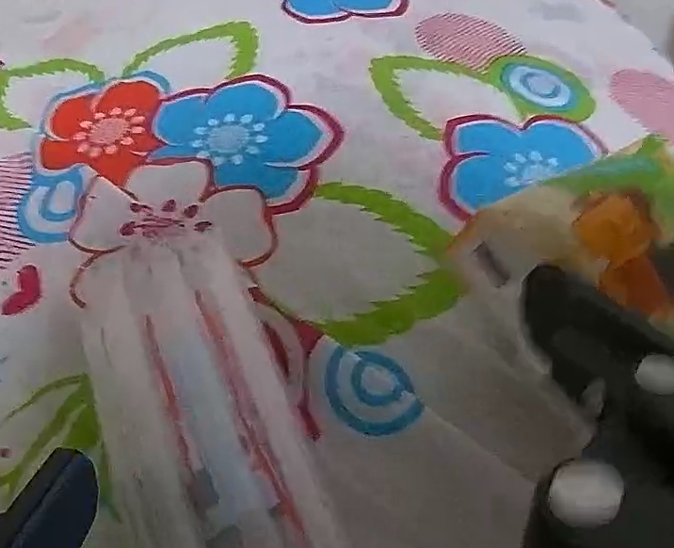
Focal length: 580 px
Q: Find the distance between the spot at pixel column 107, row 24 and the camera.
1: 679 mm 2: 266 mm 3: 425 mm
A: 2
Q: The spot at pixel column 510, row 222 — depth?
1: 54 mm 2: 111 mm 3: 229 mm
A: 2
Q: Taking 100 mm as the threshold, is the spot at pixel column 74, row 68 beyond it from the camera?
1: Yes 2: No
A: 1
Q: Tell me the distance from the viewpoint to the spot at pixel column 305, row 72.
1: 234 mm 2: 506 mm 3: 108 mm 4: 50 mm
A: 1
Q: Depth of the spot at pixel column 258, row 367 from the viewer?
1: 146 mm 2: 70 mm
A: 1
